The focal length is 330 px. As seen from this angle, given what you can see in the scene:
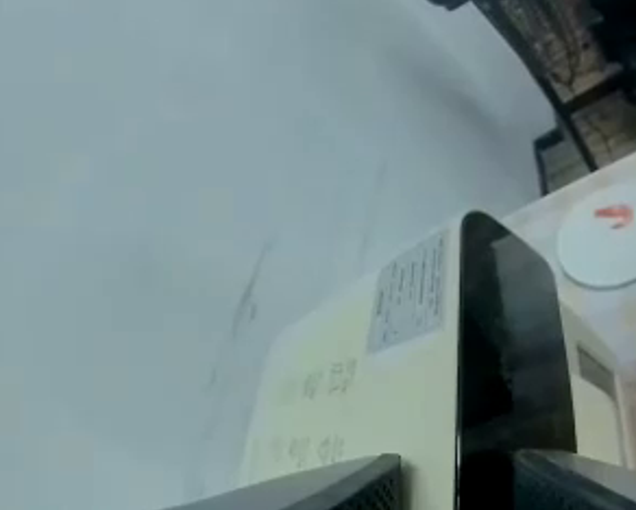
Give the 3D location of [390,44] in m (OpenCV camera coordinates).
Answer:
(0.182, -0.667, 0.956)

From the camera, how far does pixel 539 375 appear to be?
0.110m

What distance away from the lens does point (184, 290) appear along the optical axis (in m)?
0.422

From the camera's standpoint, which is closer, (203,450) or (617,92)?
(203,450)

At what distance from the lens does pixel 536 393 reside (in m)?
0.105

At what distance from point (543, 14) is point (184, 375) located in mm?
2021

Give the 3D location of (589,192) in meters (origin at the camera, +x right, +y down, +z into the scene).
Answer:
(0.367, -0.101, 0.354)

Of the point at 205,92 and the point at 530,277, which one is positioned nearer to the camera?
the point at 530,277

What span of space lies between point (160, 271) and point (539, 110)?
5.985ft

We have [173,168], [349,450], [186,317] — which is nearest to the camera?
[349,450]

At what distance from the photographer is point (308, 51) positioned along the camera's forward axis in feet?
2.389

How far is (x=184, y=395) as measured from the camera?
1.219ft

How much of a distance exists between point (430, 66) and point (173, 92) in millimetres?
894

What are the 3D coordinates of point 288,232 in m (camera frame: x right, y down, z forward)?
(-0.045, -0.035, 0.525)

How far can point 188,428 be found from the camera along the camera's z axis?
0.359m

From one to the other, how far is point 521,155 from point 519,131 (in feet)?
0.707

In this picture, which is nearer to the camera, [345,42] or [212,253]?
[212,253]

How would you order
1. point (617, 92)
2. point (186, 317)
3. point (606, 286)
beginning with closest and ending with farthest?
point (606, 286)
point (186, 317)
point (617, 92)

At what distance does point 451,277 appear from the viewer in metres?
0.124

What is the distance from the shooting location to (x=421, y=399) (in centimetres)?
10.9

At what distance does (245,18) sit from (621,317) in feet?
2.797

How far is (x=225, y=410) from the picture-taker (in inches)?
15.14

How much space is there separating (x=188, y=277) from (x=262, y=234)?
122 millimetres
